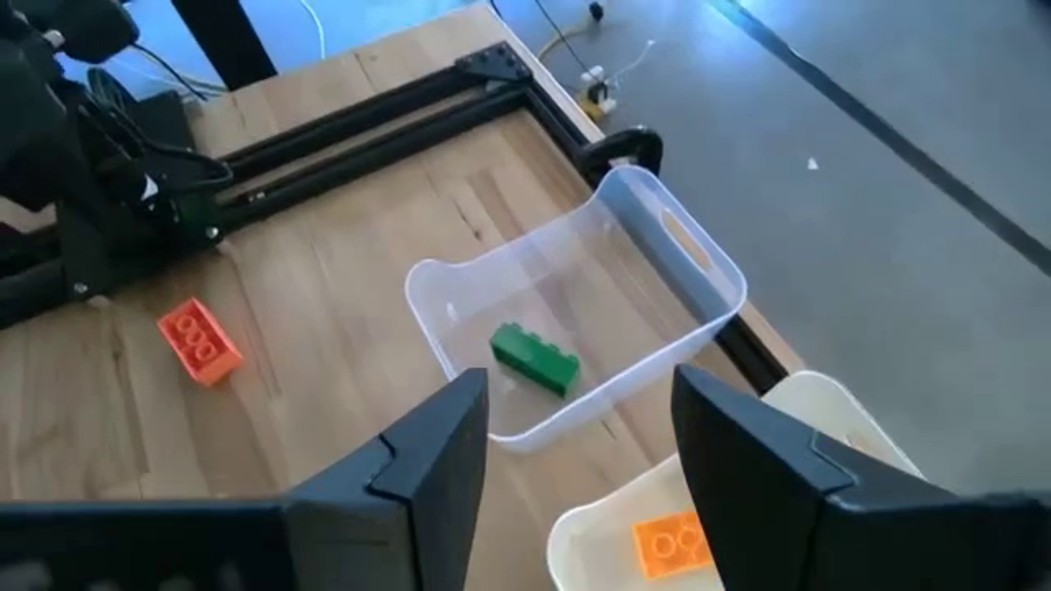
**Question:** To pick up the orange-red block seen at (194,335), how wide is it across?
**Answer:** About 36 mm.

